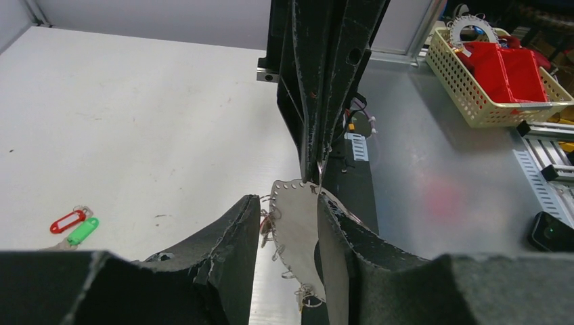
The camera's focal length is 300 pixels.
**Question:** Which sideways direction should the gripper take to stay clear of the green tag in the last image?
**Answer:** Right

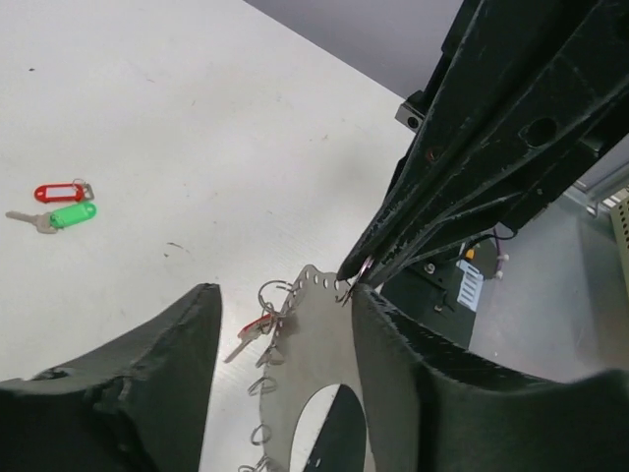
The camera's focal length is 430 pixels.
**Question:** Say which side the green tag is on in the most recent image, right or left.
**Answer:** Left

